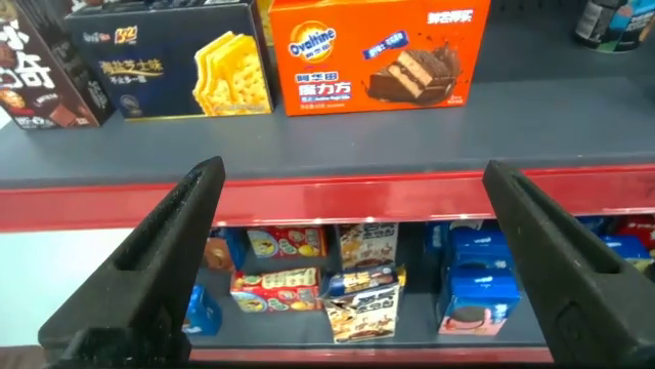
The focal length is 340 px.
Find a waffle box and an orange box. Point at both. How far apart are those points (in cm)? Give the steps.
Waffle box: at (176, 55), depth ≈ 29.8 cm
Orange box: at (374, 54), depth ≈ 29.2 cm
Offset across the image ≈ 17.6 cm
Depth offset = 29.8 - 29.2 = 0.6 cm
Straight-line distance = √(offset across the image² + depth offset²) = √(17.6² + 0.6²) = 17.6 cm
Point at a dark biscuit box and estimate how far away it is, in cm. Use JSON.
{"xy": [53, 97], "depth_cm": 33.3}
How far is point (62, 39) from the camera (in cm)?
30.8
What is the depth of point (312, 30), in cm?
27.5
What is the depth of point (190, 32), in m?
0.283
